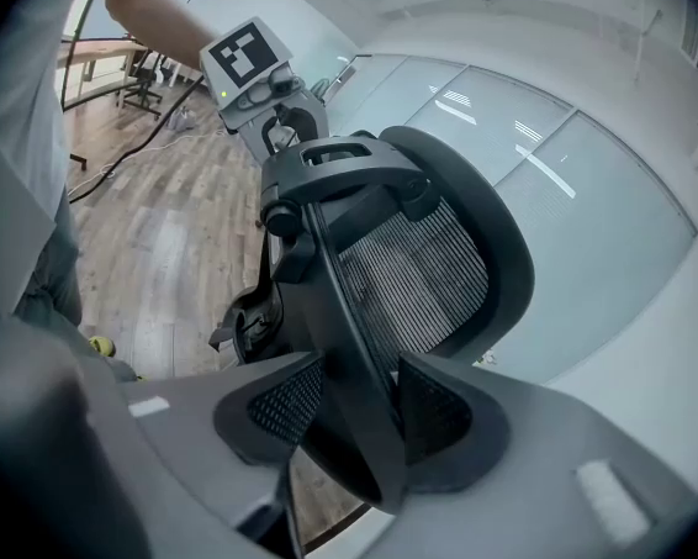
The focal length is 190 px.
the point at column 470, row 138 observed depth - 4.0 feet.
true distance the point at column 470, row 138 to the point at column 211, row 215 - 8.4 feet.
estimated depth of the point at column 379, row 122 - 6.8 feet.
